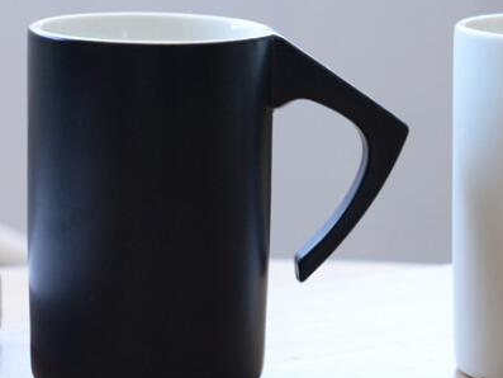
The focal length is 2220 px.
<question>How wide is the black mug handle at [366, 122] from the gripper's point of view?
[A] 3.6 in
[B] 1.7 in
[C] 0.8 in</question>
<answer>[B] 1.7 in</answer>
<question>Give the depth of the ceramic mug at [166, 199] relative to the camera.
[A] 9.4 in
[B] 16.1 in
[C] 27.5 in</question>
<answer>[C] 27.5 in</answer>
